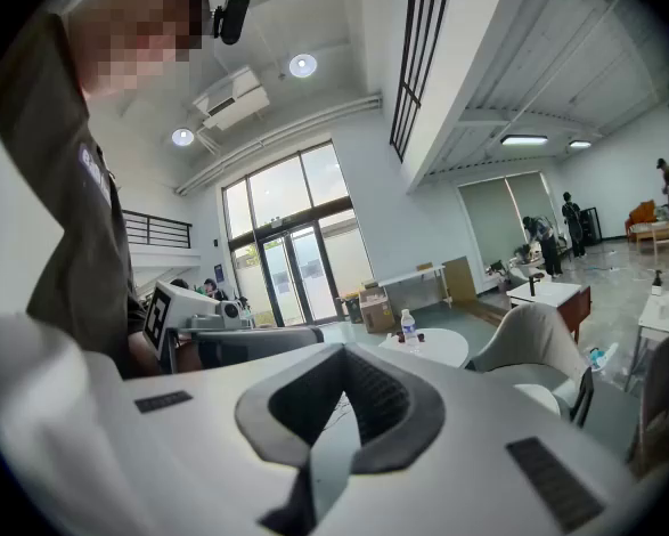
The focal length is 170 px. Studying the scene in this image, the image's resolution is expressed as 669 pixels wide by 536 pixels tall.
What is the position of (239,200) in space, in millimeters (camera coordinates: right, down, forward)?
(-2646, -1855, 4216)

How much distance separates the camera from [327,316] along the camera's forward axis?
3.842 m

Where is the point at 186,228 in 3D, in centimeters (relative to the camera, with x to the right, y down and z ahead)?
(-433.9, -108.6, 404.2)

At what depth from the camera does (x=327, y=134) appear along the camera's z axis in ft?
11.400

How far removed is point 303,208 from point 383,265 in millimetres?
2277

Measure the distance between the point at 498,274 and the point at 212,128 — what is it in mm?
7999

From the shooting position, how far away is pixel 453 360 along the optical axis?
577 millimetres

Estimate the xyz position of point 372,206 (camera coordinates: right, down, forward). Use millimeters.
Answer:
(781, -1266, 3364)

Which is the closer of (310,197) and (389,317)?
(389,317)

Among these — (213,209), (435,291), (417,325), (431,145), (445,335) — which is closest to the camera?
(445,335)

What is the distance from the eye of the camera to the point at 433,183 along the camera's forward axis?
3.182 m

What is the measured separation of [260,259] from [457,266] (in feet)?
14.853

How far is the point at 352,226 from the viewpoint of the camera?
3705 millimetres

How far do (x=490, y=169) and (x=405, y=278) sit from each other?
3703 mm

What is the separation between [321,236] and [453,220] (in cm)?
293.8

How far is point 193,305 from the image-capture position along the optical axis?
15.0 centimetres

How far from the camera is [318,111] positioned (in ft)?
10.203

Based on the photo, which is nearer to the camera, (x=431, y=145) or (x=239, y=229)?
(x=431, y=145)

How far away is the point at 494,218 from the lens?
309.9 cm

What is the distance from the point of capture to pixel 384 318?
2706 millimetres

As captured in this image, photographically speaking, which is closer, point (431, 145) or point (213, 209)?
point (431, 145)

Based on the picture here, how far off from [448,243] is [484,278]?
1.253m

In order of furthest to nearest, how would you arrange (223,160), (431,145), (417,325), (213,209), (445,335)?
1. (213,209)
2. (223,160)
3. (417,325)
4. (431,145)
5. (445,335)
